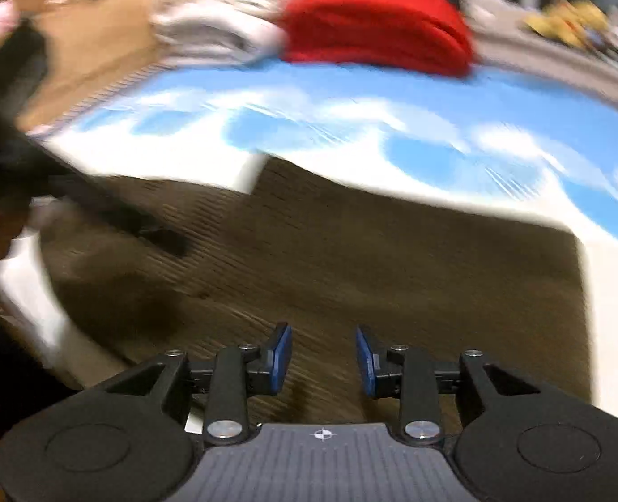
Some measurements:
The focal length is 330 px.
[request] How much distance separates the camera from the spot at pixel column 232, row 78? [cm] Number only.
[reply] 88.1
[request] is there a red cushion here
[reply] Yes.
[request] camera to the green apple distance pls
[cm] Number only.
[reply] Not in the image.
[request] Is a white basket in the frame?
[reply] No.
